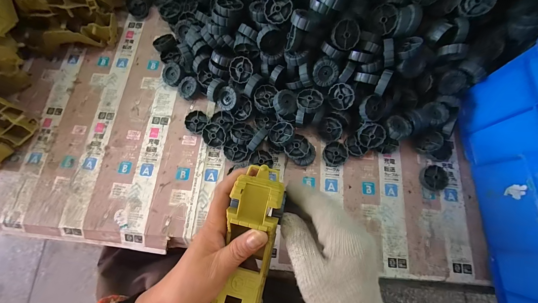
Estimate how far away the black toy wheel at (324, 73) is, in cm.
34.1
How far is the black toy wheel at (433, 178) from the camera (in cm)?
35.7
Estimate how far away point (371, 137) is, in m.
0.348
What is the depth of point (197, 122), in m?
0.369
